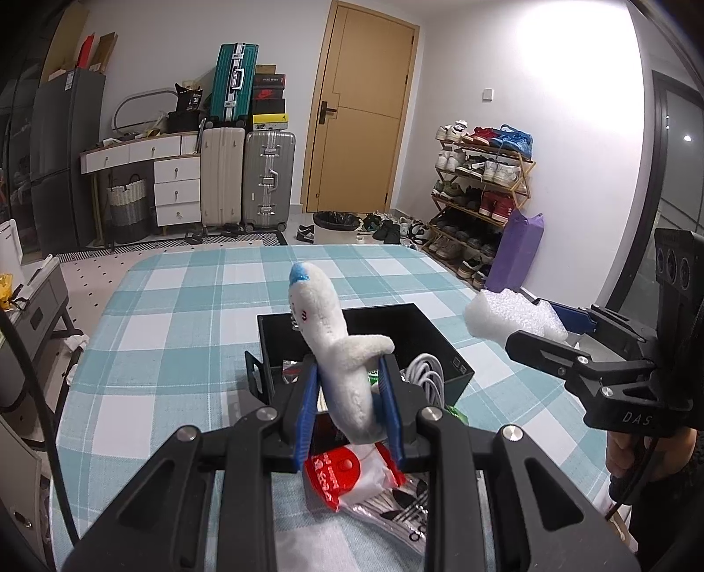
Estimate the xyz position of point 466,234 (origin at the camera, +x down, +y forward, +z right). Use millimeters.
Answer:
(-367, 1577, 730)

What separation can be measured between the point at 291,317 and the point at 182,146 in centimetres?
177.9

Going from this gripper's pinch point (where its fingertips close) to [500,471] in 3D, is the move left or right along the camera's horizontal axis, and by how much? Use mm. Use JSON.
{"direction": "right", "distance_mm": 42}

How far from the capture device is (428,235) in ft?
6.529

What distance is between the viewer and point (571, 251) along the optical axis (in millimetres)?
1098

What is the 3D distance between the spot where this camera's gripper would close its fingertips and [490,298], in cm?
8.7

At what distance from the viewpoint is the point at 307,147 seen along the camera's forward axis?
2.067 meters

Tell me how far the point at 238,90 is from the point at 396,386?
194.0 cm

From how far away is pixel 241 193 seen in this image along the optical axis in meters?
1.670

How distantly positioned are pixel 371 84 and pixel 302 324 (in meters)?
2.609

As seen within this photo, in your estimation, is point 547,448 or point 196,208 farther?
point 196,208

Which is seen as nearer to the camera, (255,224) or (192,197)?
(192,197)

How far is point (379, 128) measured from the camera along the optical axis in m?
2.182

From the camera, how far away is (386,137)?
2257 mm

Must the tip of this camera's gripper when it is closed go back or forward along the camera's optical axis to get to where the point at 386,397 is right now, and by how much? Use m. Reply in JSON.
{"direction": "back", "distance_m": 0.036}

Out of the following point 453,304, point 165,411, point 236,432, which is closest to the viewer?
point 236,432

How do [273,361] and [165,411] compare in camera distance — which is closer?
[165,411]

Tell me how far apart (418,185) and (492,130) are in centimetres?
109.1

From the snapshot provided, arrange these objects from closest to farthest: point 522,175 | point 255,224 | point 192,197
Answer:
1. point 522,175
2. point 192,197
3. point 255,224

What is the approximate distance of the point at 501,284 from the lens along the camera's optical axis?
1.331 m

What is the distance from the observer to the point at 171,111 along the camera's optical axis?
3.869 feet

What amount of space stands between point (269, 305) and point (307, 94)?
2.193 m

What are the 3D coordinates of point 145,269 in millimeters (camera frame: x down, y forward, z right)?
(-44, 407, -393)

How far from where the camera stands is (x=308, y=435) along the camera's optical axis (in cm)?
8.0

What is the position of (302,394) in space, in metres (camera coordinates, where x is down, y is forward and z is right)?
(0.036, 0.090, -0.017)

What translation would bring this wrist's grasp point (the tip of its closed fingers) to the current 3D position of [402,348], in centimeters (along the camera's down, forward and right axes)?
(3.1, 18.1, 6.1)

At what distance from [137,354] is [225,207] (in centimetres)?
166.8
